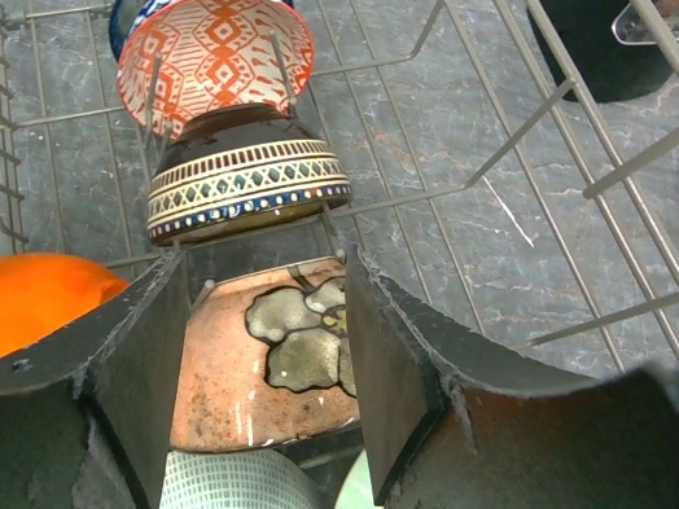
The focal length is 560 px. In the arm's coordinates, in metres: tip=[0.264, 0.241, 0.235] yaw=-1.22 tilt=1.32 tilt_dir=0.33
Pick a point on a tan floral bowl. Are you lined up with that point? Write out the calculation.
Tan floral bowl: pixel (264, 395)
Spot straight below the gripper: (254, 327)
Error right in the image ≈ 0.004 m
Error up in the image ≈ -0.026 m
Image right, in the arm's axes = (cos(yaw), sin(yaw)) = (cos(-1.22), sin(-1.22)) = (0.344, -0.939)
Image up, in the arm's axes = (-sin(yaw), cos(yaw)) = (0.939, 0.344)
Move = error right * image right + error up * image up = 0.004 * (0.344, -0.939) + (-0.026) * (0.939, 0.344) = (-0.023, -0.013) m
New position = tip + move = (0.264, 0.241) + (-0.023, -0.013) = (0.241, 0.228) m
Distance to move = sqrt((-0.023)^2 + (-0.013)^2) = 0.026 m
Lined up (within 0.02 m)? 0.026 >= 0.02, so no
